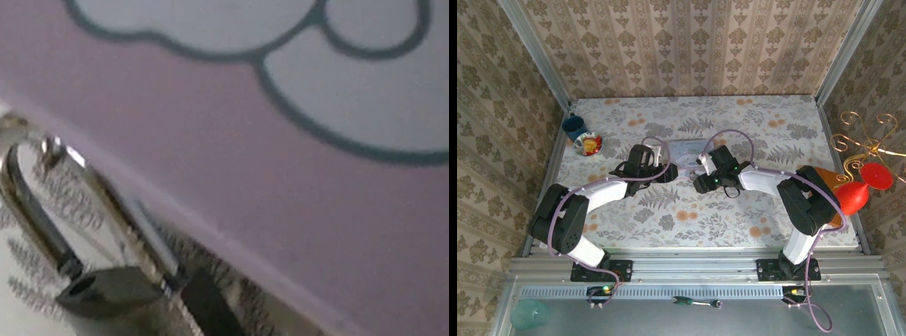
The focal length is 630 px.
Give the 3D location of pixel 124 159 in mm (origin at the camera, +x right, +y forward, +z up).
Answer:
(-8, 50, 1)

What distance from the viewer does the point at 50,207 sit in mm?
124

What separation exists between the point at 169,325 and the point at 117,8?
0.059 metres

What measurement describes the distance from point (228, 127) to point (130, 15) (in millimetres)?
12

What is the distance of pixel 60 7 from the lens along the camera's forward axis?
0.165 feet

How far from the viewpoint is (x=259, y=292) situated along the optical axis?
11.7 centimetres

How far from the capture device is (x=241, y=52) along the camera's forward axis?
0.162 feet

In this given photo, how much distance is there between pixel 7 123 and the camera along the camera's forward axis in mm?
126

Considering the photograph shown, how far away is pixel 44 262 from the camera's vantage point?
0.123 meters

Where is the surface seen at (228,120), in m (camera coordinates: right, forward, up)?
(0.000, 0.049, 0.004)

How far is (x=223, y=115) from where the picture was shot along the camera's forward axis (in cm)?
4.9

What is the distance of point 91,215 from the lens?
12.3 cm

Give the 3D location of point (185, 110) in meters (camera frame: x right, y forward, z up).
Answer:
(-0.003, 0.050, 0.004)

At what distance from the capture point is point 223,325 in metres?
0.101
